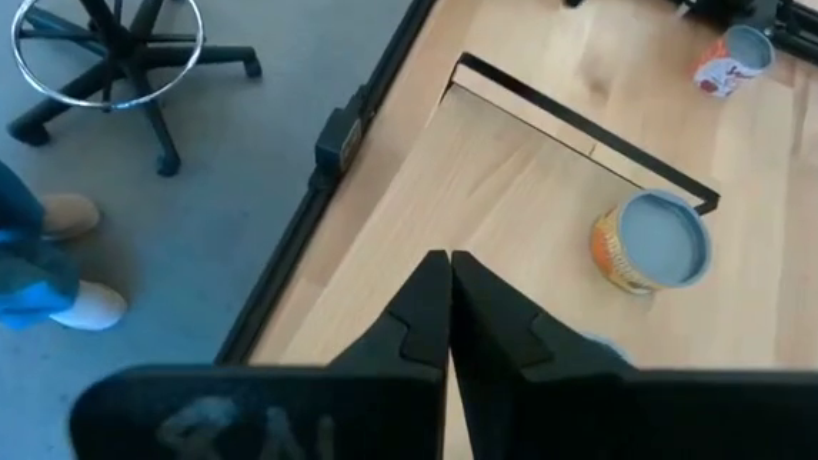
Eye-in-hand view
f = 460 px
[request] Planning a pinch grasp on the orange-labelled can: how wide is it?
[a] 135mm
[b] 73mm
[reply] [b] 73mm
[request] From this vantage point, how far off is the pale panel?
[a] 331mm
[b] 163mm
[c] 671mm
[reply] [a] 331mm
